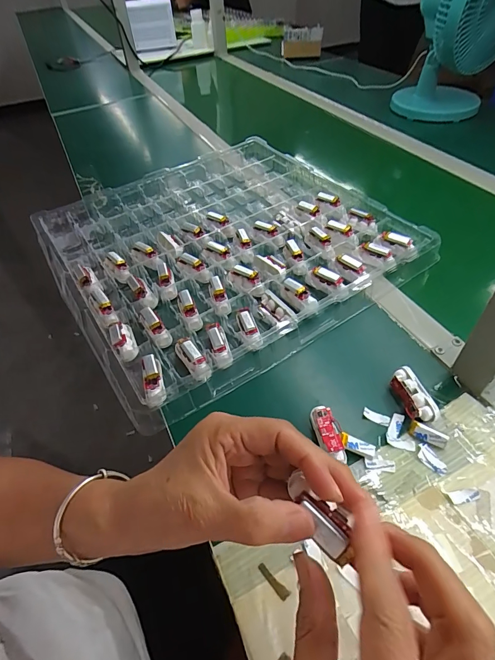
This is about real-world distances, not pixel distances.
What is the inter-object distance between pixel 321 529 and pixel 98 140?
1128 millimetres

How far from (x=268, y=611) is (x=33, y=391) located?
1385 mm

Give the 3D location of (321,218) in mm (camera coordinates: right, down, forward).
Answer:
(116, -175, 571)

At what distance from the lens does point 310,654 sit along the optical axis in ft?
0.532

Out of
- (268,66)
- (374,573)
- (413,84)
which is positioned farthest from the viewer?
(268,66)

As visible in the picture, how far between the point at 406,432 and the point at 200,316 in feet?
0.856

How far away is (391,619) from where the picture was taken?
0.144 m

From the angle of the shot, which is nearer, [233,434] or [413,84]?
[233,434]

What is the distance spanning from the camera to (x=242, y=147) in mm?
741

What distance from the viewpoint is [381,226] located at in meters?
0.557

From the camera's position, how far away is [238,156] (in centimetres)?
75.1

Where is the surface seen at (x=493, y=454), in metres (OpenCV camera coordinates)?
(0.228, 0.115, 0.338)

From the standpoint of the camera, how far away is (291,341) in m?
0.433

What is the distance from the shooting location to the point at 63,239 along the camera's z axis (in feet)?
1.937

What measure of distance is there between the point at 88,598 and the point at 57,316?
1476 mm

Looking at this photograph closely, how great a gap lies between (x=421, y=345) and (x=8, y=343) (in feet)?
5.309

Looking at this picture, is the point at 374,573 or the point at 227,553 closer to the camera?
the point at 374,573

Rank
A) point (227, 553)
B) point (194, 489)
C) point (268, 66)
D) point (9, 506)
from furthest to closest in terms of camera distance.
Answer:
point (268, 66), point (227, 553), point (9, 506), point (194, 489)

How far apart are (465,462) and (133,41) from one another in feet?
5.841

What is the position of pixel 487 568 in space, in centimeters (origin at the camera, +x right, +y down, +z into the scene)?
(18.6, 18.4, 28.3)

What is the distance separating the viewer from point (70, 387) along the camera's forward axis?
137.9 centimetres

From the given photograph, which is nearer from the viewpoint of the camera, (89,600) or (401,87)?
(89,600)

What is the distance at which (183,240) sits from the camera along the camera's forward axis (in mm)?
567
